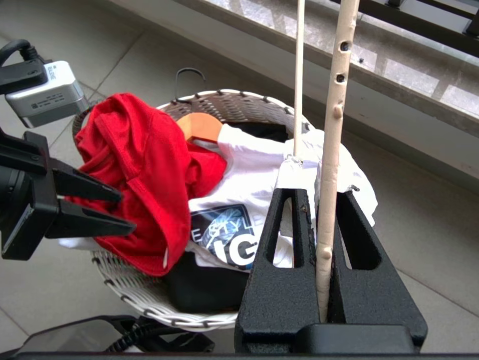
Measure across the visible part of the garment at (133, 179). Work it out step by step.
Real size ≈ 16.7 cm
Edge pixels: (77, 145), (190, 214)
Apparent size = √((190 − 77)² + (214 − 145)²) = 132 px
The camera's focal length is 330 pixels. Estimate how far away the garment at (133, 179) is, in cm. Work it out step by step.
Distance = focal length × real size / apparent size = 330 × 16.7 / 132 = 41.8 cm
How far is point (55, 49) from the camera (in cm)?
104.6
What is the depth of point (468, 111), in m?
0.502
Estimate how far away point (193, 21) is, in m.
0.756
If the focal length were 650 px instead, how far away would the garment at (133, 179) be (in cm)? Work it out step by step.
Distance = focal length × real size / apparent size = 650 × 16.7 / 132 = 82.2 cm
